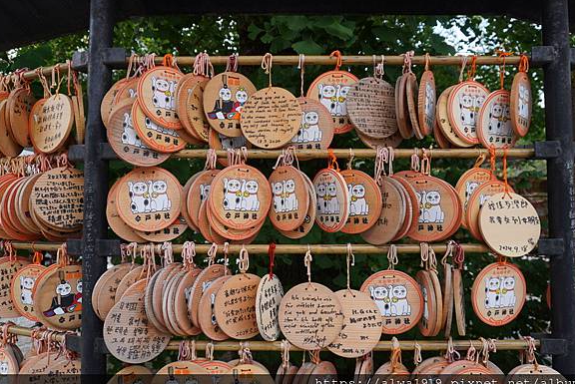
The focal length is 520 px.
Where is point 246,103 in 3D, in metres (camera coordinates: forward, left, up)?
(2.15, 0.17, 0.37)

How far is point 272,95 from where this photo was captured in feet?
7.06

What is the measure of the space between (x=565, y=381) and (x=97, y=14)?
234cm

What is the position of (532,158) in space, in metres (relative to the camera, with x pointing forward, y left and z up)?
(2.08, -0.98, 0.14)

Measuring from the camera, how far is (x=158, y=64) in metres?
2.18

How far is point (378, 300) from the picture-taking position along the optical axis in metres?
2.06

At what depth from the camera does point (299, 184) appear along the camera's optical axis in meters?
2.06

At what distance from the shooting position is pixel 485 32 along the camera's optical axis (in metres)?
4.45

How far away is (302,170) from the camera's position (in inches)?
131

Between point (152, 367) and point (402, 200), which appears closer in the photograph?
point (402, 200)

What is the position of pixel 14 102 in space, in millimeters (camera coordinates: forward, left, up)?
(2372, 1249, 411)

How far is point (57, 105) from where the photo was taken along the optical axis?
2292 millimetres

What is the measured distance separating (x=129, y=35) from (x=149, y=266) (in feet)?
11.6

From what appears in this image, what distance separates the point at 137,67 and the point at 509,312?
5.93 feet

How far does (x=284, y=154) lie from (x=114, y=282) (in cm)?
84

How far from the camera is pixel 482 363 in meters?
2.07

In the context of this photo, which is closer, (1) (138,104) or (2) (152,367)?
(1) (138,104)

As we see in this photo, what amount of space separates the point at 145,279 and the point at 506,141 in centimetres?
157

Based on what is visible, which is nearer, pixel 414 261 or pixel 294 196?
pixel 294 196

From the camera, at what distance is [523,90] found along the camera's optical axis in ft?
6.94

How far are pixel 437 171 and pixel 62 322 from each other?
2419mm
